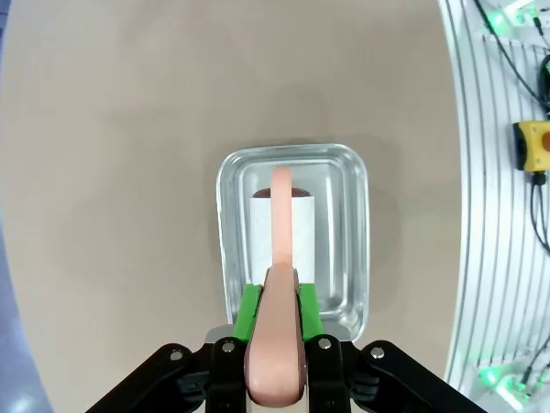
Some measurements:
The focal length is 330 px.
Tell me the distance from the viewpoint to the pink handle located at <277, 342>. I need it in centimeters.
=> About 10 cm
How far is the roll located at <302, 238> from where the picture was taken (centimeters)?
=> About 21 cm
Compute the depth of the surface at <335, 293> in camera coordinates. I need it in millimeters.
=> About 332 mm
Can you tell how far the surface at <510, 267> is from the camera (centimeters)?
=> About 46 cm
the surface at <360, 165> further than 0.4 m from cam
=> No
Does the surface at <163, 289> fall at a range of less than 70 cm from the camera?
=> Yes
